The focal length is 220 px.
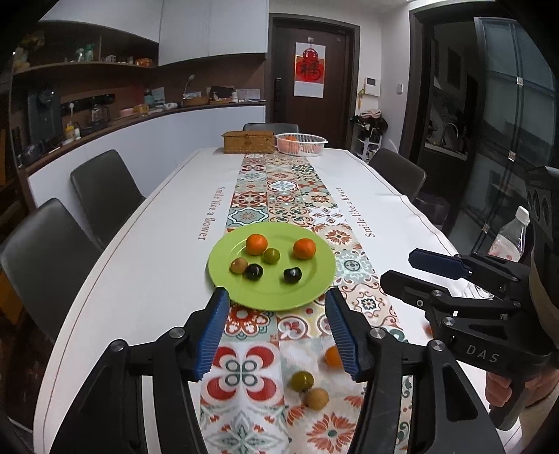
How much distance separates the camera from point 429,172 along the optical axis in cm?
174.1

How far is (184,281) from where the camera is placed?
338mm

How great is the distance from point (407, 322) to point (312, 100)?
238.9 cm

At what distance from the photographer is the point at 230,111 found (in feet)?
5.397

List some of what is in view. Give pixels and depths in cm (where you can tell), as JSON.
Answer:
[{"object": "green fruit", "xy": [302, 380], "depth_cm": 19.7}, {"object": "tan fruit", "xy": [317, 398], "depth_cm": 17.9}, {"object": "small orange fruit", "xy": [332, 356], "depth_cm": 22.1}, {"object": "clear water bottle", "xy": [510, 238]}, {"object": "green plate", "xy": [314, 283], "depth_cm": 32.8}, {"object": "wicker box", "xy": [249, 141], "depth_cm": 95.8}]

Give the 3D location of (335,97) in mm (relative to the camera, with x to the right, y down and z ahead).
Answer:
(654, -1570, 1977)

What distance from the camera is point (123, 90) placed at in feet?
3.957

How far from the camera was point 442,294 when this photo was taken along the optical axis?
0.301 ft

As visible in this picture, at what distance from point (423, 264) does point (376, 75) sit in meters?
2.503

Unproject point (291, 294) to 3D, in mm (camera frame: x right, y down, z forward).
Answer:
(21, 85, 311)

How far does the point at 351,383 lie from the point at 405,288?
0.557 feet

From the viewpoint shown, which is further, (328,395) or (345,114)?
(345,114)

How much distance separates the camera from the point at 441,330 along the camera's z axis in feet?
0.242

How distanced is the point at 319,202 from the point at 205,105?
169.4 cm

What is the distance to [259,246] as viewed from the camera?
37.4cm

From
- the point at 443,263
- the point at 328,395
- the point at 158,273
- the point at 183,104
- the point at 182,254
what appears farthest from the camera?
the point at 183,104

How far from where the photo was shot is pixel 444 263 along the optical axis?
13.9 centimetres

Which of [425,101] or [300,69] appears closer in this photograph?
[425,101]
